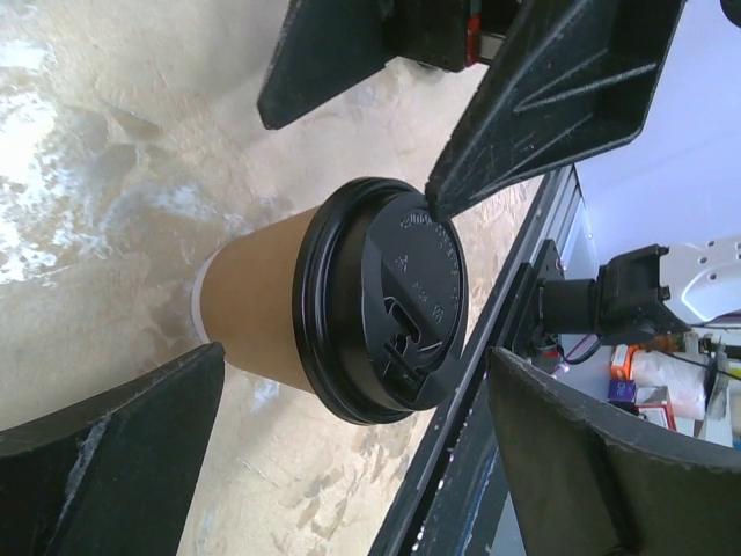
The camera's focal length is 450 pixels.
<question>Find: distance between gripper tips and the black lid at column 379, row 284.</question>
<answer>0.026 meters.</answer>
